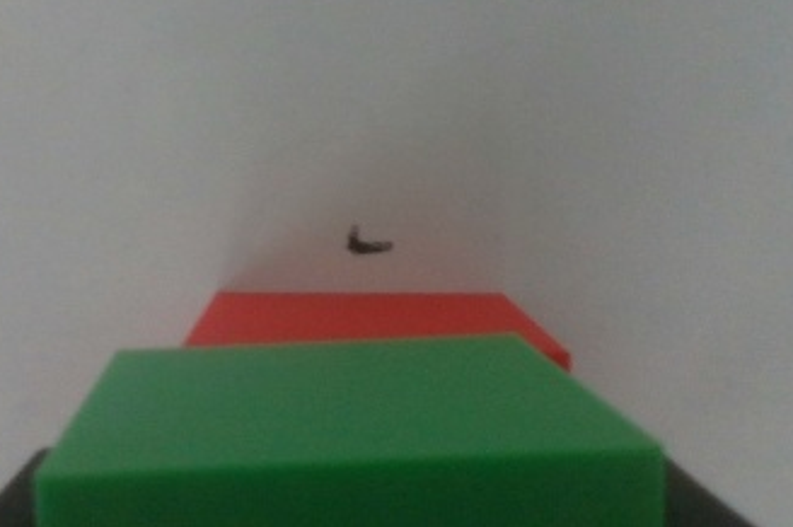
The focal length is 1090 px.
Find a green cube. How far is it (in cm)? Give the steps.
Location: (342, 511)
Opposite edges: (37, 508), (661, 508)
Size in the image = 661 - 37 = 624 px
True size: about 5.2 cm
Distance from the camera = focal length * true size / size in the image = 1090 * 5.2 / 624 = 9.1 cm
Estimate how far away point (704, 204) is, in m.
0.179
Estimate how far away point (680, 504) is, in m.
0.097
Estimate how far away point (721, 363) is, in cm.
18.2
